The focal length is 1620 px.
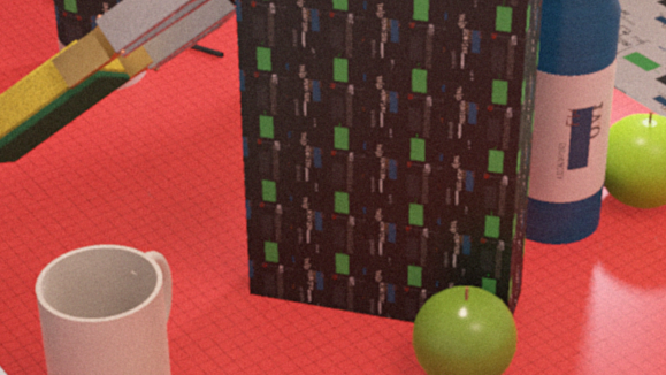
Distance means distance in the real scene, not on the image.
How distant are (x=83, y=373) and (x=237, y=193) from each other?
1.026 feet

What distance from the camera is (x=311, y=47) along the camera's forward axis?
106.3 cm

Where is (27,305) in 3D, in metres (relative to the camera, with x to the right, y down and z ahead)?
(-0.224, 0.086, 1.190)

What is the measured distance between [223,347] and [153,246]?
0.445ft

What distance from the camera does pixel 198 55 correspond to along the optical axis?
4.895ft

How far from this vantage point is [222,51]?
4.917 ft

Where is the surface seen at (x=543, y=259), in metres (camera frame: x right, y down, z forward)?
(0.160, 0.055, 1.230)

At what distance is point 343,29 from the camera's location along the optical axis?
104.8 centimetres

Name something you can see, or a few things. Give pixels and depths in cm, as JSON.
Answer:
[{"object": "mug", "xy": [107, 354], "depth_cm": 101.7}, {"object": "sponge", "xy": [36, 111], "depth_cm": 116.1}]

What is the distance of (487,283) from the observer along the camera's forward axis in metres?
1.128

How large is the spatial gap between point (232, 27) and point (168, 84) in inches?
4.64

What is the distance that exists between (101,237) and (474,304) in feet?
1.079

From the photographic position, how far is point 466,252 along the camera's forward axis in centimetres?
111.8

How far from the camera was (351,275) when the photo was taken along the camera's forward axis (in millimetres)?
1159

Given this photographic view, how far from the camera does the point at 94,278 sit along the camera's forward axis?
1.077m
